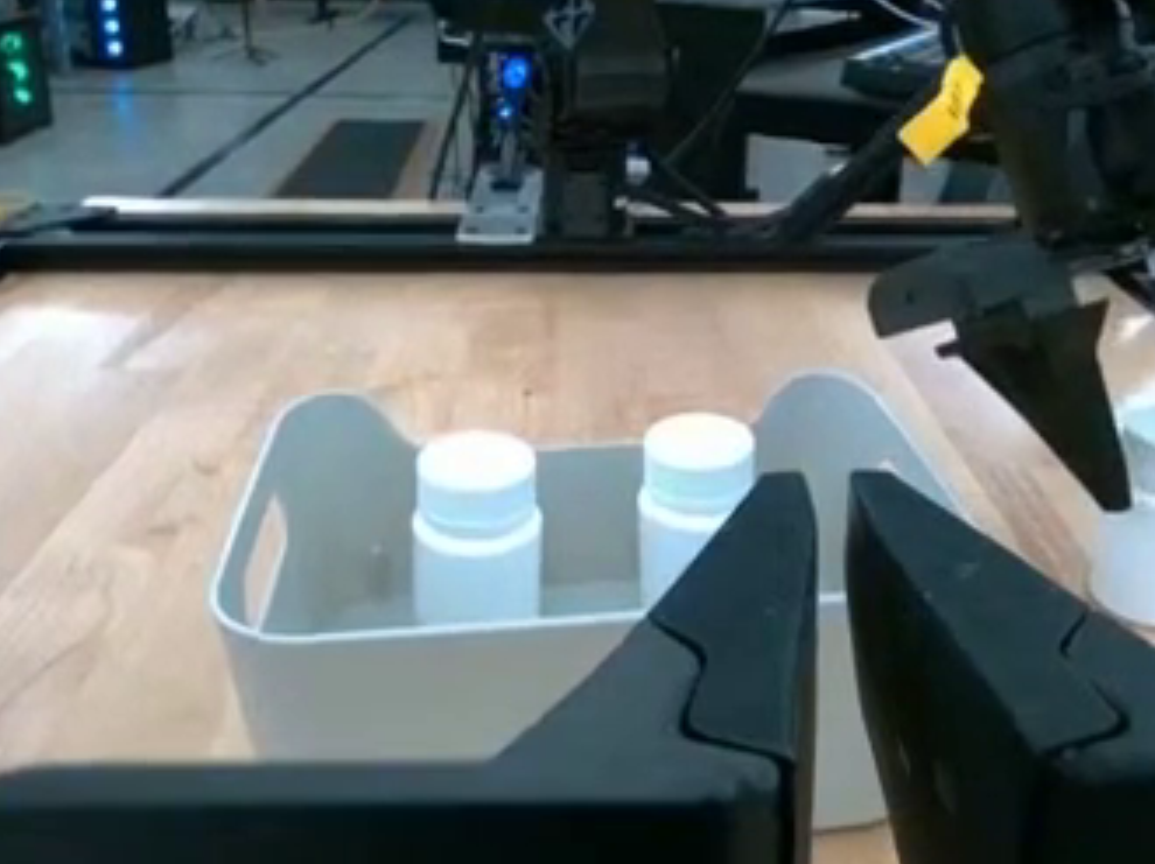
Operator: How wide does the cap at (477, 466) measure?
Robot: 1.3 in wide.
Operator: Please compute the straight-line distance between the white-capped bottle at (694, 491) and the cap at (477, 466).
Robot: Looks like 2.6 in.
